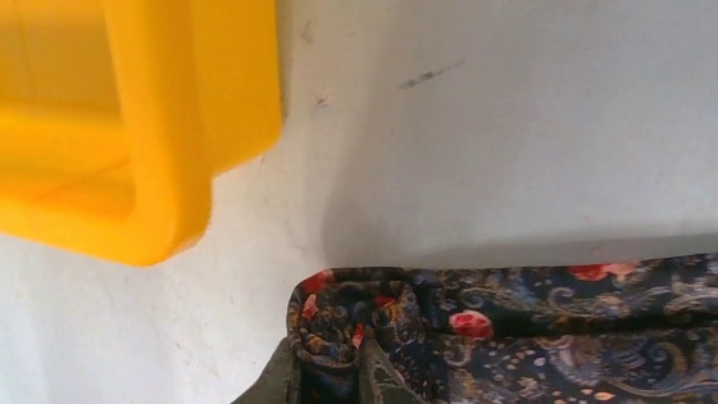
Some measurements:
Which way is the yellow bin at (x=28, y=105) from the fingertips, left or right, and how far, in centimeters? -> Left: 11.7 centimetres.
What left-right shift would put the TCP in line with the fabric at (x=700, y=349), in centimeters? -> Right: 8.3 centimetres.
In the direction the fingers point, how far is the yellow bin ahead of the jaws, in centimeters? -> 10.5 centimetres.
